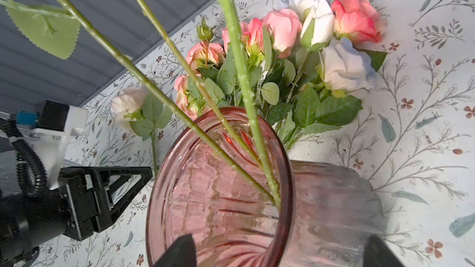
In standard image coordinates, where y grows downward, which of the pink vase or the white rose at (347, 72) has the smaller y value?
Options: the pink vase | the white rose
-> the white rose
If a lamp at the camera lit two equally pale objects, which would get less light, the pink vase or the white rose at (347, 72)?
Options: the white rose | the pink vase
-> the white rose
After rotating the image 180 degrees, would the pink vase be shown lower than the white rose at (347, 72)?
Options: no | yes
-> no
